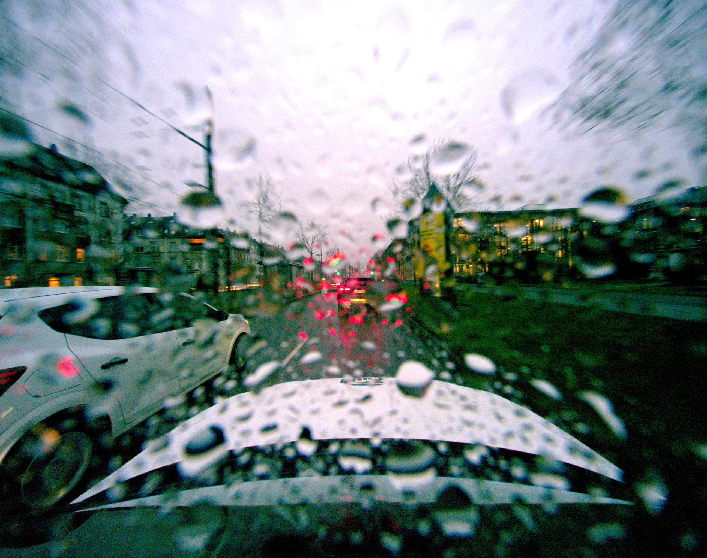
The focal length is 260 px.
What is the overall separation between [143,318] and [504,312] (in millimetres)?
9143

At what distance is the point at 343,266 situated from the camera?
10428mm

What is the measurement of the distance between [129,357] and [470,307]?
10.7 meters

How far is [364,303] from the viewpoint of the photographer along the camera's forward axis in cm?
1040

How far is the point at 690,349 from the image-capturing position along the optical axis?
155 inches

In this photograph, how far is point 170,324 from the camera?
2.94 m

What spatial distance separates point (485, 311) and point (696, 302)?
6.40 meters

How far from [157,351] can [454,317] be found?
717cm

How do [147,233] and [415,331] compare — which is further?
[147,233]

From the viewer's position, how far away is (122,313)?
2.35 metres

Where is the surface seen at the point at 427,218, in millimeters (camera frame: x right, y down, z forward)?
(2819, -2383, 10834)

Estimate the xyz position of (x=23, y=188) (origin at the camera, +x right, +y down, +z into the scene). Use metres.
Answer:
(-5.87, -1.54, 4.64)

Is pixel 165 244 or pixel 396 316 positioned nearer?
pixel 396 316

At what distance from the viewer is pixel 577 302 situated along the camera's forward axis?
997 centimetres

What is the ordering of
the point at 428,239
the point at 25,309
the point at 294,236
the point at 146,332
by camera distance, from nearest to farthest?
1. the point at 25,309
2. the point at 146,332
3. the point at 428,239
4. the point at 294,236

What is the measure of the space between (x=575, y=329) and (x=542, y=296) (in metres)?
8.15

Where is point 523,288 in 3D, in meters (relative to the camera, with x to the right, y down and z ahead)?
(11.00, 0.73, 17.65)

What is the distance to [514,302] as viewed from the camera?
35.0 ft

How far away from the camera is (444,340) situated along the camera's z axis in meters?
5.65

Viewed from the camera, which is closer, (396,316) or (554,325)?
(554,325)

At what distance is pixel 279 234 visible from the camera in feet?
55.8

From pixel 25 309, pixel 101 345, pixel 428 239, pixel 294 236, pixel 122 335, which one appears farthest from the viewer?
pixel 294 236

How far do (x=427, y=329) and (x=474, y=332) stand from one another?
120 centimetres
